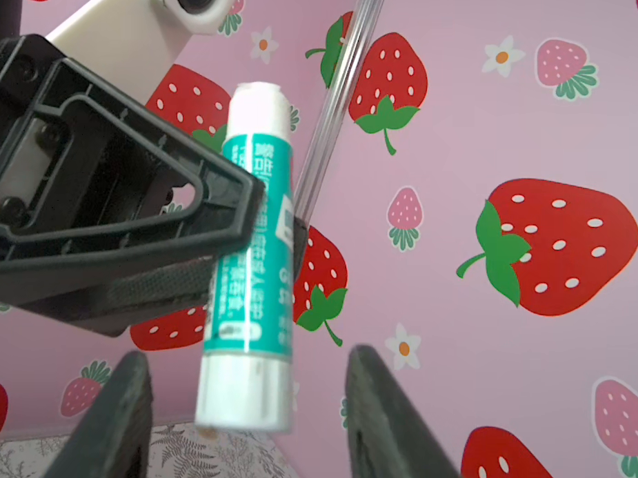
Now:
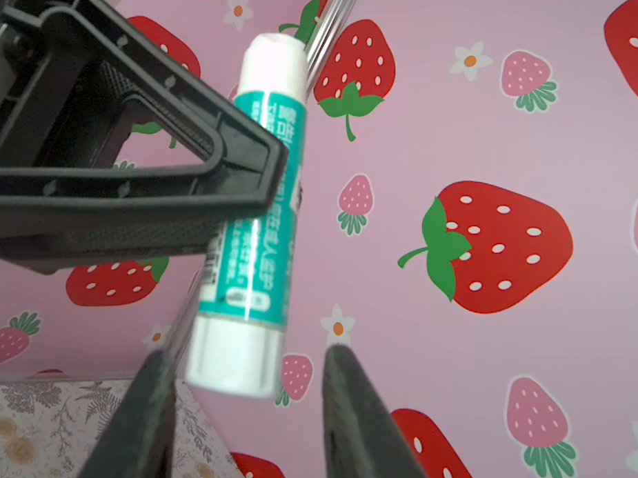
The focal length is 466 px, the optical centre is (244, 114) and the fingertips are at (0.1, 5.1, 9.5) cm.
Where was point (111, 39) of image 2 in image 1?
[115, 114]
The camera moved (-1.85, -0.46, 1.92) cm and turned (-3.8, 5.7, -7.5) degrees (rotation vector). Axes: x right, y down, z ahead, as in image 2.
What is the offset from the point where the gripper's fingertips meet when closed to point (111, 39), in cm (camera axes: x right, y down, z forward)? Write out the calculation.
In image 1: (115, 114)
Lens distortion: small
Without the rotation = (115, 114) rotated by (3.8, -5.7, 7.5) degrees = (66, 62)
Shift in x = 66 - 111 = -45 px
Pixels from centre = 66 - 244 = -178 px
Depth = (focal length * move right - pixels from centre * move ahead) / shift = (466 * (-1.85) - (-178) * 1.92) / (-45) = (-862.1 - (-341.76)) / (-45) = -520.34 / (-45) = 11.6 cm
Right of the camera ≈ -3.3 cm
Down from the camera ≈ -1.7 cm
From the fingertips = (right, down, depth) - fingertips = (-3.3, -1.7, 11.6) - (0.1, 5.1, 9.5) = (-3.4, -6.8, 2.1) cm
Would closing now pinch that exact spot? no
